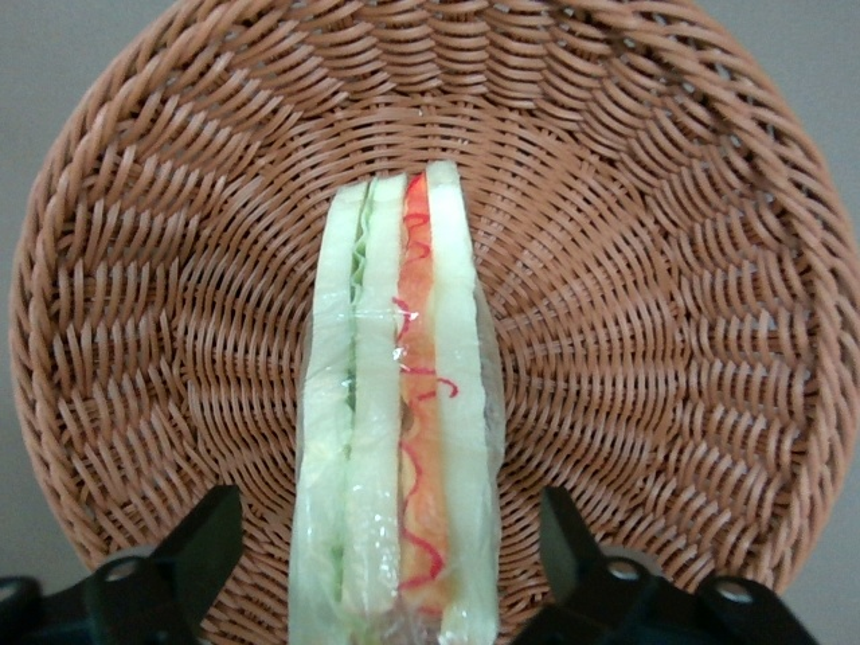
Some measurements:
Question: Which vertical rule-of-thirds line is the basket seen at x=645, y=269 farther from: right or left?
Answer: left

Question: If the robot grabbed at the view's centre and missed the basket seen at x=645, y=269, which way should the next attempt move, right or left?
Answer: right

